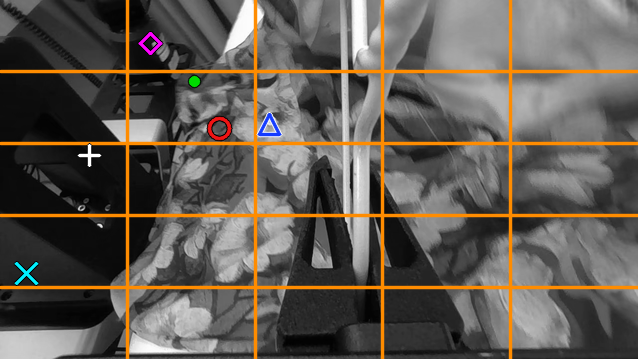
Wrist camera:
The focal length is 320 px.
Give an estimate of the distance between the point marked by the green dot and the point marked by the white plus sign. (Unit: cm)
20.6

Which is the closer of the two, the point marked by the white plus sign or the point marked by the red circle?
point marked by the white plus sign

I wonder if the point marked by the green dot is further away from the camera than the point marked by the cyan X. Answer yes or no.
yes

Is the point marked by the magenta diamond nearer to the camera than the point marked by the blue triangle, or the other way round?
point marked by the blue triangle

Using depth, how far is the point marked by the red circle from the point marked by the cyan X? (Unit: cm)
25.7

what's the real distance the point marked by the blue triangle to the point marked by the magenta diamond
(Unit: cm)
34.8

